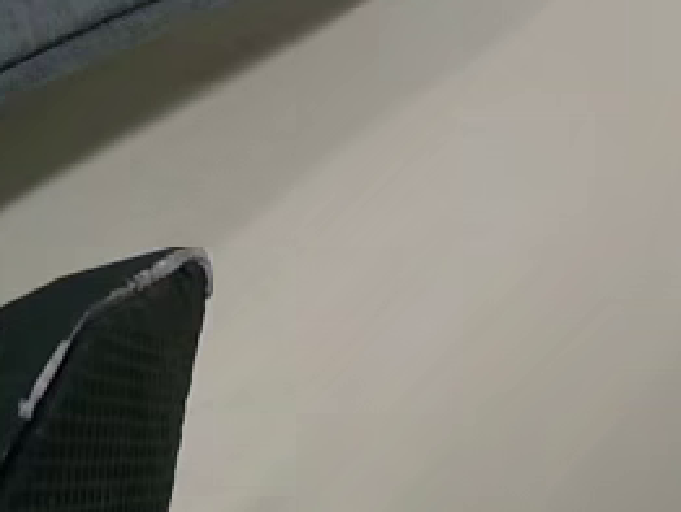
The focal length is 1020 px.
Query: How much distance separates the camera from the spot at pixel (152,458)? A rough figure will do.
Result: Roughly 9 cm.
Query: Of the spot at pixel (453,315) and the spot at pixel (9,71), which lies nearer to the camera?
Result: The spot at pixel (9,71).
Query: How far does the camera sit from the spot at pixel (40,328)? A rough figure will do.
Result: Roughly 8 cm.
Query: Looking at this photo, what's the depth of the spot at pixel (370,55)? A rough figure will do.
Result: Roughly 24 cm.
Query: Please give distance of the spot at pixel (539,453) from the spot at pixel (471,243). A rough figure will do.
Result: Roughly 5 cm.
